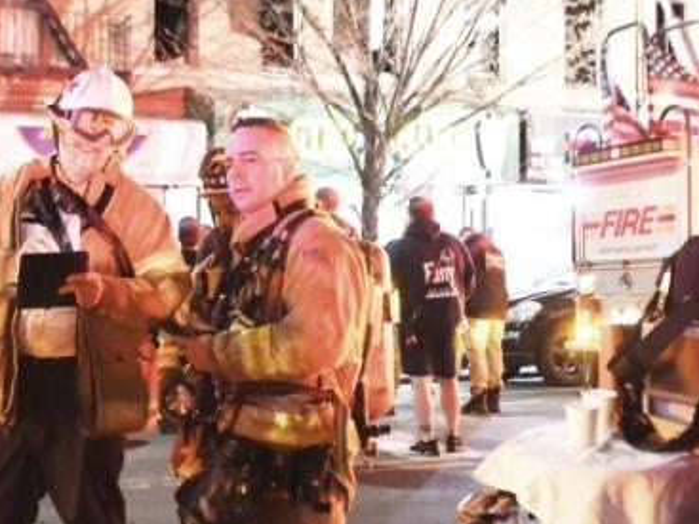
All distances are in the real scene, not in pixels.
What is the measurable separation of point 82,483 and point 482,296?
24.8 feet

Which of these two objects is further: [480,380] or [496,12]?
[496,12]

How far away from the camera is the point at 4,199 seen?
3.94m

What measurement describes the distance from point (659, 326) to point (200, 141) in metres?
19.1

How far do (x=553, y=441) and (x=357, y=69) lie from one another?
16661 millimetres

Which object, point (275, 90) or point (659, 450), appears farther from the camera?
point (275, 90)

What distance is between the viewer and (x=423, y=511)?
727 cm

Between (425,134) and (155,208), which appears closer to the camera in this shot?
(155,208)

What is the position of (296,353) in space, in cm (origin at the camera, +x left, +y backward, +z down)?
(15, -334, 25)

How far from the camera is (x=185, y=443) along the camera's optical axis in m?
3.79

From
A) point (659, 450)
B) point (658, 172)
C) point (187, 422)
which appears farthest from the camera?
point (658, 172)

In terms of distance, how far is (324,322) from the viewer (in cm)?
336

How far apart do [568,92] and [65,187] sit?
20.7m

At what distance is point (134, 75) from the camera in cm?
2145

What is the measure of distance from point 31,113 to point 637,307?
13763 millimetres

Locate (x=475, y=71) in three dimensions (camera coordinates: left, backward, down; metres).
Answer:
(-2.17, -21.48, -3.31)

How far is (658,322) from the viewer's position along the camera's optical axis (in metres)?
3.18

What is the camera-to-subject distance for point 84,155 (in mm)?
3939

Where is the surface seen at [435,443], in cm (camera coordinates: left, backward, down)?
(-65, -942, 140)

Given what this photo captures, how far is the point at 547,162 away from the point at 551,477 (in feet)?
69.4

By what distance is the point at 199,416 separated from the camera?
3745mm

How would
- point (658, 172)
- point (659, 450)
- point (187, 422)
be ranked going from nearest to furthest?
1. point (659, 450)
2. point (187, 422)
3. point (658, 172)

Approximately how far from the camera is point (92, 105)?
3893 millimetres
